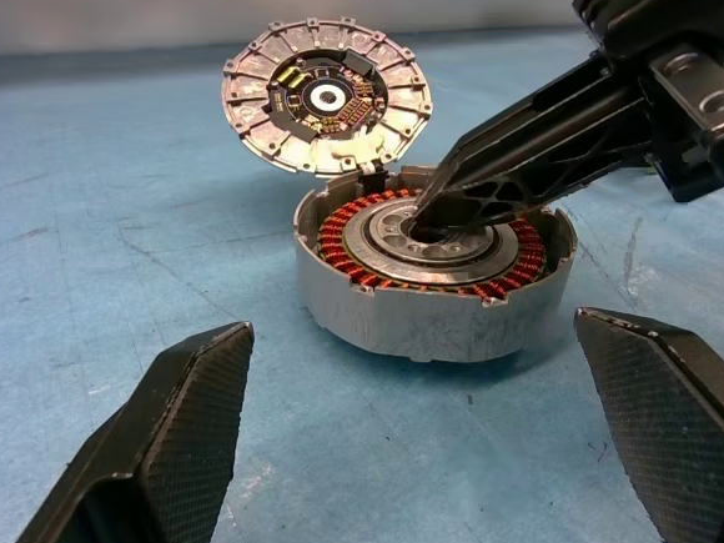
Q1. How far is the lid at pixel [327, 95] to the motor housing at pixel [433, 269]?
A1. 10.5 centimetres

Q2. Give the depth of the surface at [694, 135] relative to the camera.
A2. 9.9 centimetres

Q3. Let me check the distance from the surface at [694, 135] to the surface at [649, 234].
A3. 14.5 centimetres

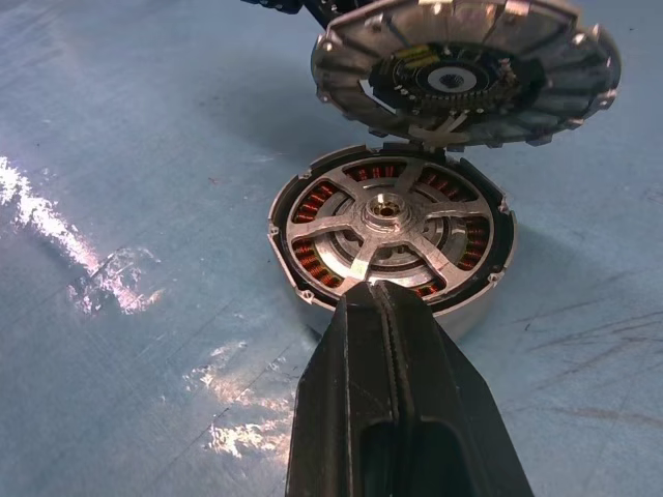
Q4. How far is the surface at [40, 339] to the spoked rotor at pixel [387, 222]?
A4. 16.3 centimetres

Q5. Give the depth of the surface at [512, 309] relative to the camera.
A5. 17.1 centimetres

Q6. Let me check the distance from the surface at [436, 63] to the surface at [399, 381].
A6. 9.4 centimetres

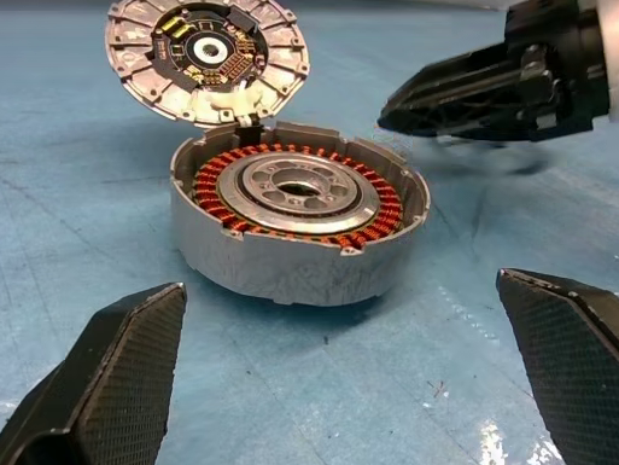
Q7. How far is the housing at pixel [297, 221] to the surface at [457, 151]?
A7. 16.8 centimetres

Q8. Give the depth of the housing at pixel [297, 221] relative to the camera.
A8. 16.2 centimetres

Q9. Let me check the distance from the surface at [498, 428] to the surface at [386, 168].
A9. 10.5 centimetres

